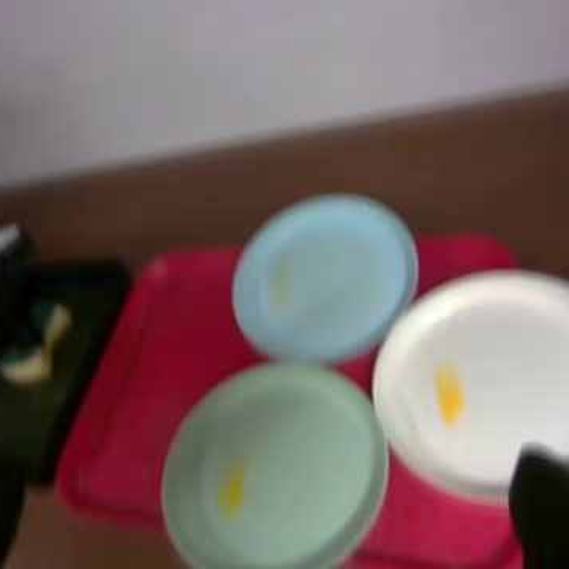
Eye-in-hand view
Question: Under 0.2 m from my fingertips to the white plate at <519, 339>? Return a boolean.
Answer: false

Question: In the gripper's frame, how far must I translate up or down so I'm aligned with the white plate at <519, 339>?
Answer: 0.139 m down

